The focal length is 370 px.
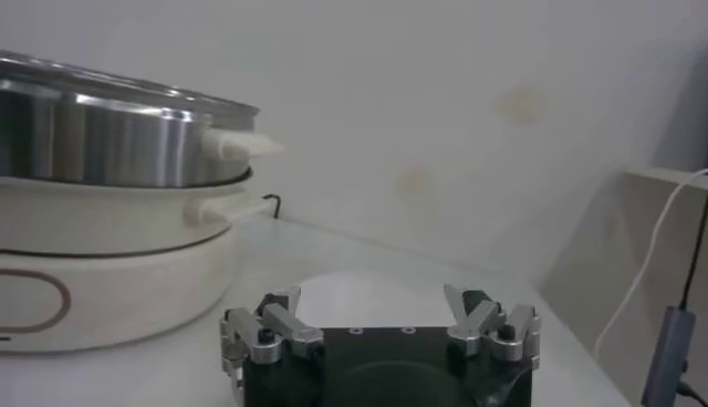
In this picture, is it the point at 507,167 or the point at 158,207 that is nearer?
the point at 158,207

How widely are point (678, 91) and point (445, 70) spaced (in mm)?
400

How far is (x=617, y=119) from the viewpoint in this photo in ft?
2.097

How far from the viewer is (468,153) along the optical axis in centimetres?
67.9

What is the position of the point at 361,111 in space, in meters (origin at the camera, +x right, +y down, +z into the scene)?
(0.008, -0.188, 0.691)

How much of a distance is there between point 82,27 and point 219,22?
0.938ft

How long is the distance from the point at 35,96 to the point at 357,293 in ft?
1.235

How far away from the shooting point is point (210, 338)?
36.0 cm

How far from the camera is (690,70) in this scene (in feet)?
2.020

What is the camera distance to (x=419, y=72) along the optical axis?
66.3 centimetres

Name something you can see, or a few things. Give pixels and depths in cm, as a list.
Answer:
- steamer [106, 138]: 26.3 cm

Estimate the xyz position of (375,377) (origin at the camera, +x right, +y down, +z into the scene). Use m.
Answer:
(0.007, 0.061, 0.133)

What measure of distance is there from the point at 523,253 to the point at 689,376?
363 mm

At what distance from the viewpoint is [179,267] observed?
12.82 inches

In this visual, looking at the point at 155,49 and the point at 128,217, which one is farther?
the point at 155,49

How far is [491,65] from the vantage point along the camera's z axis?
64.3 centimetres

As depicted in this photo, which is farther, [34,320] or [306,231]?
[306,231]

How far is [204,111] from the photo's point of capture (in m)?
0.311
